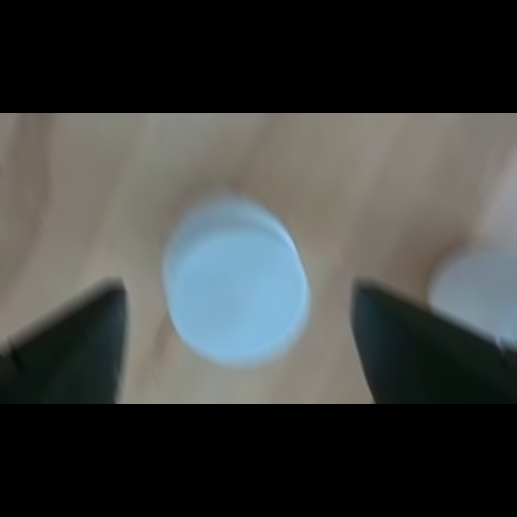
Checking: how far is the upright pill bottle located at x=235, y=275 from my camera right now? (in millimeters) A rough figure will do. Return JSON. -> {"answer_mm": 124}
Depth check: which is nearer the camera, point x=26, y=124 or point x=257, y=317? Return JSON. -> {"answer": "point x=257, y=317"}
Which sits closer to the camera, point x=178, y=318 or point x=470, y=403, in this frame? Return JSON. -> {"answer": "point x=470, y=403"}
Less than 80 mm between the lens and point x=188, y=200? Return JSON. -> {"answer": false}
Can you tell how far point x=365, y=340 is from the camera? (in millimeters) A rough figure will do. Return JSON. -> {"answer_mm": 104}
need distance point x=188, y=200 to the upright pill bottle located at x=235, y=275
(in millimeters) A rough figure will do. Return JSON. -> {"answer_mm": 71}
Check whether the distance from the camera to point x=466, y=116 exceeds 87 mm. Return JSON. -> {"answer": true}
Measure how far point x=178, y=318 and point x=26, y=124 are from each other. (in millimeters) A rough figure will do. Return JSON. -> {"answer_mm": 104}
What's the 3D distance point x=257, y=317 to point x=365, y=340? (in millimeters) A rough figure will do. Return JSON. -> {"answer_mm": 31}
